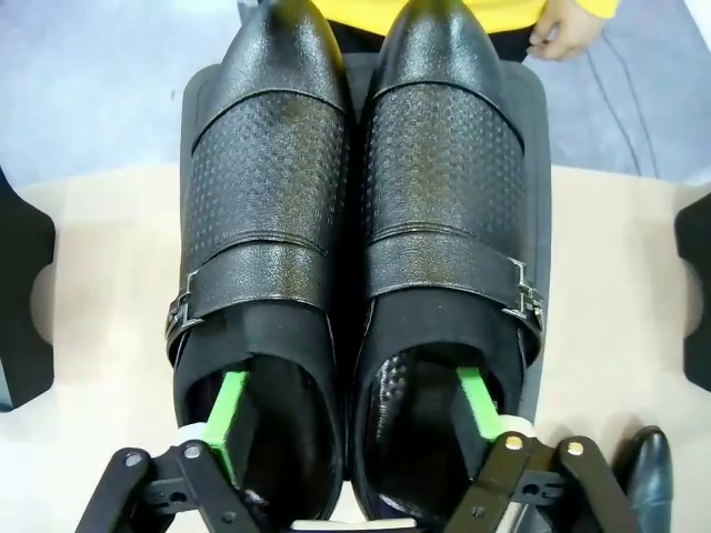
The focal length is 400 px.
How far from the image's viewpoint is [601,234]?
1.019 ft

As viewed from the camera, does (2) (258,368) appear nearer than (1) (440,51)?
Yes

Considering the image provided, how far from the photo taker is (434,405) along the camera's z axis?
132 millimetres

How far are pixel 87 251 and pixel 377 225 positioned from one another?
30.6cm

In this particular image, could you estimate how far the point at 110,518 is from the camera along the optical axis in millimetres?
73

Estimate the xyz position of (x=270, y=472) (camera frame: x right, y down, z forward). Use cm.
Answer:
(-3.1, 7.5, 13.6)

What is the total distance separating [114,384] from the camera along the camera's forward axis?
0.299 metres

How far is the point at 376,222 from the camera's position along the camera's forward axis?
0.148 meters

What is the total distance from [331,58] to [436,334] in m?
0.141

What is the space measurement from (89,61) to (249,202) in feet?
6.091

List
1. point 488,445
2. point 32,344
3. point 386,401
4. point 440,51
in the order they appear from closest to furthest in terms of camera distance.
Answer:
point 488,445 → point 386,401 → point 440,51 → point 32,344

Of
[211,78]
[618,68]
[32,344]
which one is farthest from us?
[618,68]

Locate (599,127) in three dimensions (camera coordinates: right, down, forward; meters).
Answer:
(0.818, -0.487, 1.112)

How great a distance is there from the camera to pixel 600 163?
109.7cm

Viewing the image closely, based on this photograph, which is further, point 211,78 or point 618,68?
point 618,68

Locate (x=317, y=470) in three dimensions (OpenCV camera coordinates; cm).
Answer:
(-1.4, 7.4, 13.8)

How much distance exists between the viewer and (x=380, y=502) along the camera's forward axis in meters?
0.136

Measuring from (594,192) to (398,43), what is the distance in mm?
248

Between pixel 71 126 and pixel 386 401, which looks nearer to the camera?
pixel 386 401

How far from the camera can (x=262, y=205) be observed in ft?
0.473

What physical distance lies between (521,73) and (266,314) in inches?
7.99

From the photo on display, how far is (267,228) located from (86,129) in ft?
5.337

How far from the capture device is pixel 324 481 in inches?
5.47
